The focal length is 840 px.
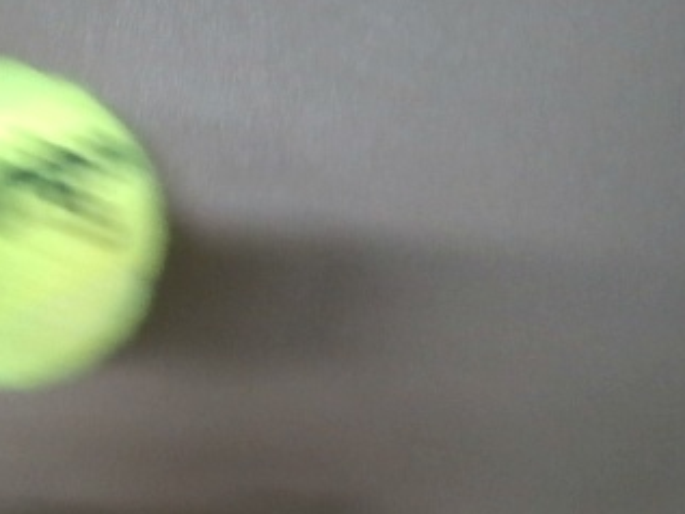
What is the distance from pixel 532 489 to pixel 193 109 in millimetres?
135

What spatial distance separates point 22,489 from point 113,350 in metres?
0.046

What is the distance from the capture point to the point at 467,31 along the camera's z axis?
218mm

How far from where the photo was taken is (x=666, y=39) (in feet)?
0.741

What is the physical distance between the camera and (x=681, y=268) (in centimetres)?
23.3

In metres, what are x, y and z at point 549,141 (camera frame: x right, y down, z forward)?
(0.051, -0.028, 0.224)

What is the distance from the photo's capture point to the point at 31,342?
0.168 meters

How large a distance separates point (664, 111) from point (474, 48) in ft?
0.168

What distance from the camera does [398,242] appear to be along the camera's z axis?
0.722 ft

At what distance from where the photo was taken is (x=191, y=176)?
21.0cm

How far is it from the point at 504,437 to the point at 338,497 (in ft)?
0.155

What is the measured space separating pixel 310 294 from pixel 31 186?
8.0cm

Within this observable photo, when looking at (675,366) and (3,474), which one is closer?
(3,474)

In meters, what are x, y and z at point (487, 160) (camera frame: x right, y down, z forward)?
(0.035, -0.024, 0.222)

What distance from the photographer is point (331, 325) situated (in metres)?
0.219

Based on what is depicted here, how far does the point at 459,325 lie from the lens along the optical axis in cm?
22.5

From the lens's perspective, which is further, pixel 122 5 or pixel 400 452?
pixel 400 452

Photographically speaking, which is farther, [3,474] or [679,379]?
[679,379]

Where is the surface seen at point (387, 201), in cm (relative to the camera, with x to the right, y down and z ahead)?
(1.1, -1.4, 21.9)

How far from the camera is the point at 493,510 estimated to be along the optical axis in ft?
0.760

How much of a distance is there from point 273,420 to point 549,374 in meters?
0.074
